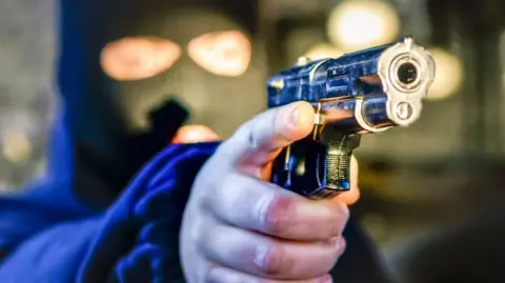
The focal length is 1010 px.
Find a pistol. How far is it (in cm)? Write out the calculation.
Position in the image: (347, 109)
Endpoints: (271, 181), (417, 44)
Size in the image = √((417 - 271)² + (181 - 44)²) = 200 px
True size ≈ 11.5 cm
Distance = focal length × true size / size in the image = 1010 × 11.5 / 200 = 58.1 cm
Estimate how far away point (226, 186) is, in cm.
67.5
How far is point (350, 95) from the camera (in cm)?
57.0
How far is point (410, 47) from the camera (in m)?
0.54
